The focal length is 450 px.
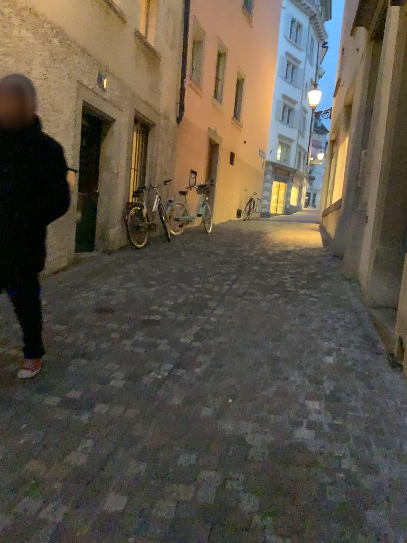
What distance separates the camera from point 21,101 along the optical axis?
233 centimetres

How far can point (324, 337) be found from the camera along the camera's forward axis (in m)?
3.53

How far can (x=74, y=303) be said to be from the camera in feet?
13.5

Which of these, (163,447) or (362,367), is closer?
(163,447)

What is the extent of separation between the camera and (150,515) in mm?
1644

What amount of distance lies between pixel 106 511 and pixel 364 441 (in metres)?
1.21

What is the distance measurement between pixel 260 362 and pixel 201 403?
26.4 inches

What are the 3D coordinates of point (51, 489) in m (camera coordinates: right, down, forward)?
(-0.59, 0.87, 1.76)

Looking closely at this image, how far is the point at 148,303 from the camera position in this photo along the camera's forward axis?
4.25 m

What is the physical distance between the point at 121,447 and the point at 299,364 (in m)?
1.39

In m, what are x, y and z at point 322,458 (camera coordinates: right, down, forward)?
(0.53, 0.85, 1.99)

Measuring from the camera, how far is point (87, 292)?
4.47m

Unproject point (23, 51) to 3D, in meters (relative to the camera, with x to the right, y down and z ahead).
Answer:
(-1.68, -2.01, 4.23)

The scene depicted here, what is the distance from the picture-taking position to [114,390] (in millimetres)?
2584

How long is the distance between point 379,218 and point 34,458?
11.6 feet

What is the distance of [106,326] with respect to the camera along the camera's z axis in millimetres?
3566

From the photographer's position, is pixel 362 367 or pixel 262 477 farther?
pixel 362 367

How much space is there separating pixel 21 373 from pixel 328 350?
2.06m

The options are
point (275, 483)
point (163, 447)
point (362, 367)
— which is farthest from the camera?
point (362, 367)

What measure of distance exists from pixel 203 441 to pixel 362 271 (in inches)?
120

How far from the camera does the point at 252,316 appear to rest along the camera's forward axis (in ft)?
13.2

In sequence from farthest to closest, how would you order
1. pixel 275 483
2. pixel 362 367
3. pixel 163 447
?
pixel 362 367 → pixel 163 447 → pixel 275 483
